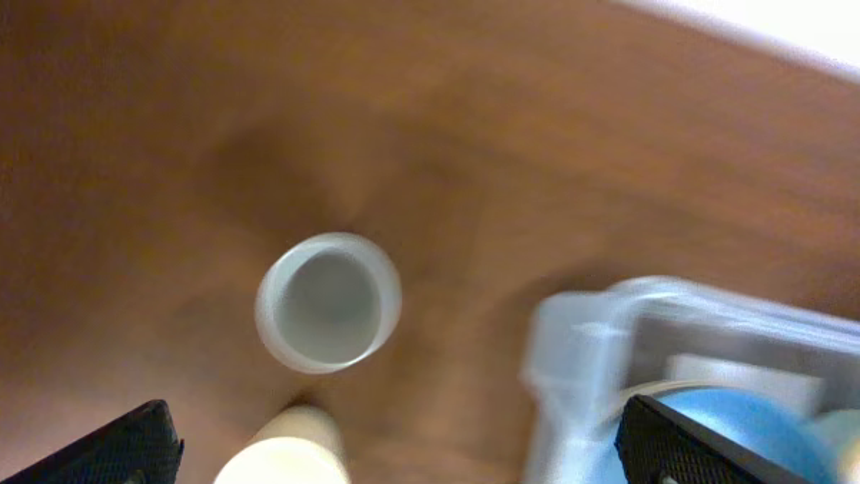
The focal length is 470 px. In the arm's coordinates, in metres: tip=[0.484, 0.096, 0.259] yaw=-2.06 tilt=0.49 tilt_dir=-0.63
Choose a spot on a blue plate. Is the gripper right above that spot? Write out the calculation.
Blue plate: pixel (734, 413)
Where the gripper would land: (376, 311)
Gap right in the picture ≈ 0.254 m
Gap up in the picture ≈ -0.066 m
Picture right, in the arm's axes = (cos(yaw), sin(yaw)) = (cos(-2.06), sin(-2.06)) = (-0.470, -0.883)
Picture up, in the arm's axes = (-sin(yaw), cos(yaw)) = (0.883, -0.470)
Move = gap right × picture right + gap up × picture up = 0.254 × (-0.470, -0.883) + (-0.066) × (0.883, -0.470) = (-0.178, -0.193) m
Goal = tip + move = (0.484, 0.096) + (-0.178, -0.193) = (0.306, -0.097) m
Distance to move = √((-0.178)² + (-0.193)²) = 0.263 m
Lined up (within 0.02 m)? 0.263 ≥ 0.02, so no
